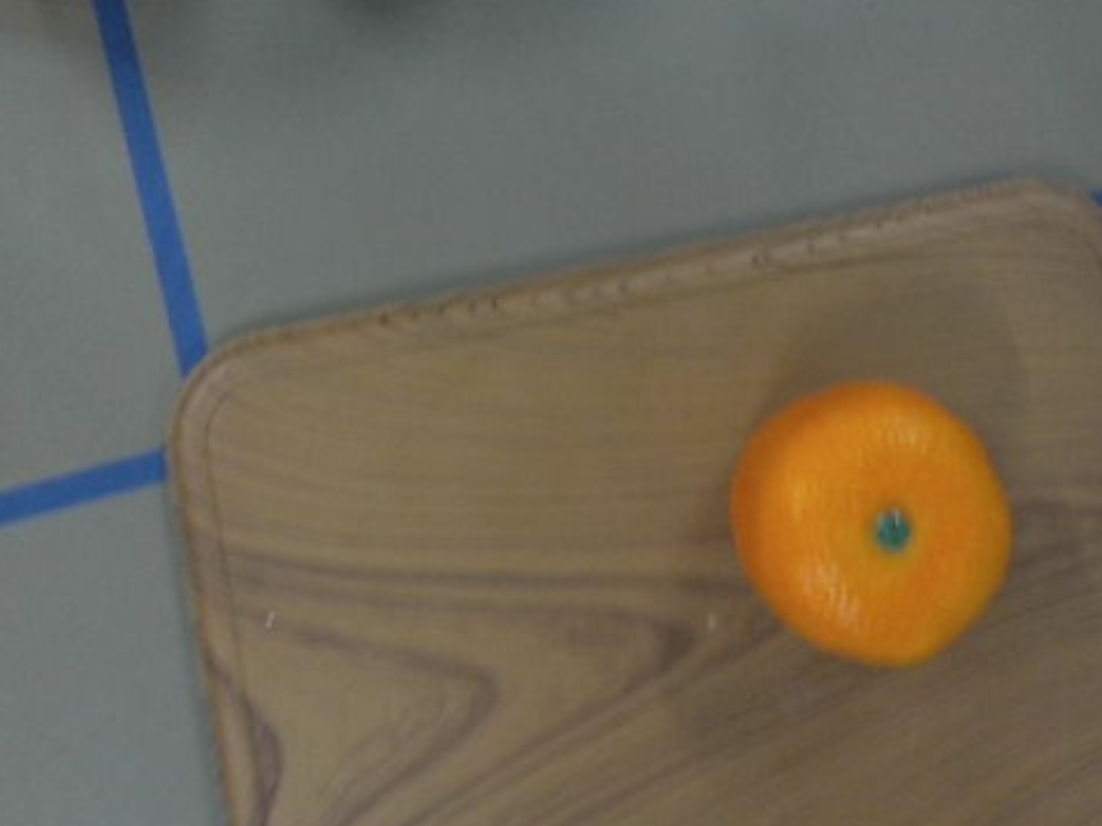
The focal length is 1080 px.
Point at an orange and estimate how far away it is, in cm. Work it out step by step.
Location: (871, 518)
Endpoints: (769, 418), (973, 621)
Size in pixels = √((973 - 769)² + (621 - 418)²) = 288 px
Real size ≈ 7.1 cm
Distance from the camera = focal length · real size / size in pixels = 1080 · 7.1 / 288 = 26.6 cm
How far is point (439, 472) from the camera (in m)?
0.276
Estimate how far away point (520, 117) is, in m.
0.301
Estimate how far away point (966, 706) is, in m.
0.277
